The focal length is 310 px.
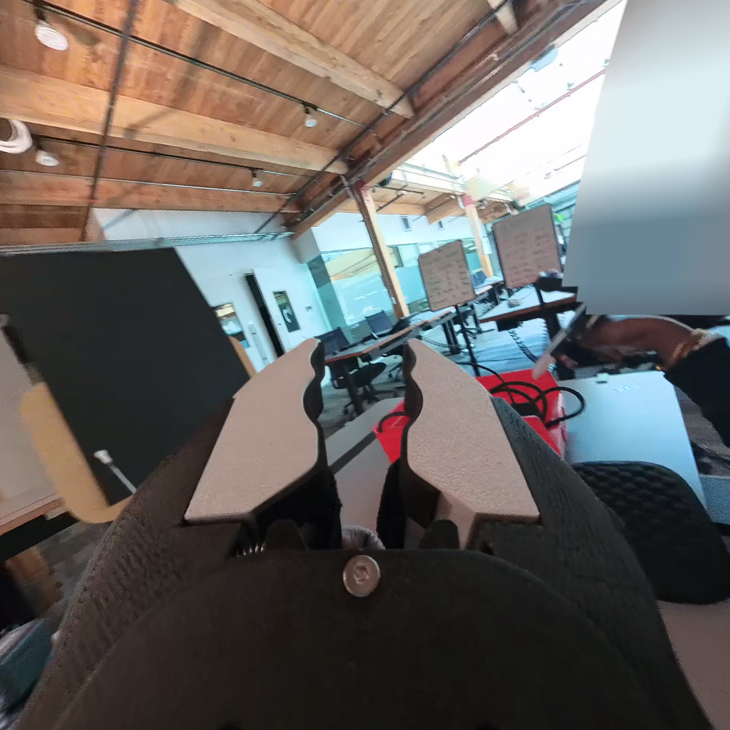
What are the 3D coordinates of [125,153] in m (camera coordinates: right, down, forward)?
(-2.530, -2.233, 3.237)

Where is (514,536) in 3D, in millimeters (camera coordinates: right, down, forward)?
(29, 33, 58)

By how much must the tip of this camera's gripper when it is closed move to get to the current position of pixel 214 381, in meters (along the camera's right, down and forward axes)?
(-0.296, 0.042, 0.461)

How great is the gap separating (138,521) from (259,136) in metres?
4.612

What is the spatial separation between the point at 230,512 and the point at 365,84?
4308 mm

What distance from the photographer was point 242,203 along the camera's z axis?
473.7cm

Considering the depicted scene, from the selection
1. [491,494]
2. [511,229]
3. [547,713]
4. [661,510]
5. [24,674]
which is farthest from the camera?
[511,229]

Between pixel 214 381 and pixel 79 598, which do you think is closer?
pixel 79 598

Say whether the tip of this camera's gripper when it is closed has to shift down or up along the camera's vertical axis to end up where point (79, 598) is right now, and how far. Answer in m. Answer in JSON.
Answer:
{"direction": "down", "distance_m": 0.048}

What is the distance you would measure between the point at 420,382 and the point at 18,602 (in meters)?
2.303

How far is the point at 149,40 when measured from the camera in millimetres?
2301

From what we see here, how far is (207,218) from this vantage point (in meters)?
4.847

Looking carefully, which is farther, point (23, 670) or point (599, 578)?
point (23, 670)

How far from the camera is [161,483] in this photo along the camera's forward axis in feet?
0.224

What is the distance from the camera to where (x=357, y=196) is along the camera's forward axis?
4.938 m

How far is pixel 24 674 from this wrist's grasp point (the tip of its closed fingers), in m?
0.635

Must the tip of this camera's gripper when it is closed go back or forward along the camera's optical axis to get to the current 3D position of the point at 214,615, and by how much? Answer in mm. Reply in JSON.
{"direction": "back", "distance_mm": 99}

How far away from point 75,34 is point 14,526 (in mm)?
3093

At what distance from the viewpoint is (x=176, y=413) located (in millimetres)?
545

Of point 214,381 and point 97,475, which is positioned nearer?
point 97,475

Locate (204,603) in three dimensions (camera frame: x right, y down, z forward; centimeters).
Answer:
(-2.4, 3.6, 4.6)

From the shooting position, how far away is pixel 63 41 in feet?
6.274

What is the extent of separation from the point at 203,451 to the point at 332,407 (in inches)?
165.40

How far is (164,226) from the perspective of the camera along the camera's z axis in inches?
173.12

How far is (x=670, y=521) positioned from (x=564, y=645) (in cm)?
38.0

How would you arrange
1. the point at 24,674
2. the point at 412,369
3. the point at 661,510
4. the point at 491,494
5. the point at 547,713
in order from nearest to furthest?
the point at 547,713 < the point at 491,494 < the point at 412,369 < the point at 661,510 < the point at 24,674

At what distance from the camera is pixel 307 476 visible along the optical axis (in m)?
0.070
